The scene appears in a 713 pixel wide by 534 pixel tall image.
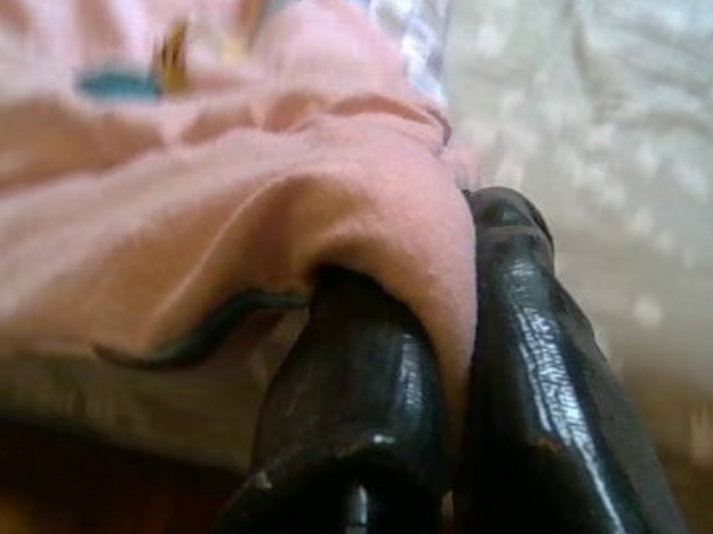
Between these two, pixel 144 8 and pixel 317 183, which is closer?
pixel 317 183

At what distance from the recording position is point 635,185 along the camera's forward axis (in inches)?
20.76

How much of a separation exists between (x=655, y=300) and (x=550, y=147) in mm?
151

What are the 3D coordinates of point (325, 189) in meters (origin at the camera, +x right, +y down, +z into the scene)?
(-0.003, -0.008, 0.067)

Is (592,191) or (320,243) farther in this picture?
(592,191)

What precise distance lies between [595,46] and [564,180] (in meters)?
0.185

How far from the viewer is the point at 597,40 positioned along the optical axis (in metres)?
0.610

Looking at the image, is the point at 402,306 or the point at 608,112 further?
the point at 608,112

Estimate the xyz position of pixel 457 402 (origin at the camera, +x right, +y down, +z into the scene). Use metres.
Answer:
(0.010, 0.013, 0.059)

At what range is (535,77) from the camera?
1.835 ft

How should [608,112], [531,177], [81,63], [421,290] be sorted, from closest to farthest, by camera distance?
[421,290], [81,63], [531,177], [608,112]

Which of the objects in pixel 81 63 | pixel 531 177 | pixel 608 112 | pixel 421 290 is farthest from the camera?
pixel 608 112

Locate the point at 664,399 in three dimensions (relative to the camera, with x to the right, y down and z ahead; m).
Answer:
(0.227, 0.097, 0.448)

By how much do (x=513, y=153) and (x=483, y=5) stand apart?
0.568 ft

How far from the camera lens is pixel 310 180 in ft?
0.226

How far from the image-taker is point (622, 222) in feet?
1.649

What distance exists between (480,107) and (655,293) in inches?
8.05

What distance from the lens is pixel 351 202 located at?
0.064 meters

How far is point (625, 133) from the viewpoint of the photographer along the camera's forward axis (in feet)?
1.824

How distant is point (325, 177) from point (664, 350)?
1.508 feet

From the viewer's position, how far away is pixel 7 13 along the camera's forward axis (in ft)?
1.402

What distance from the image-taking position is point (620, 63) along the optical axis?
23.71 inches
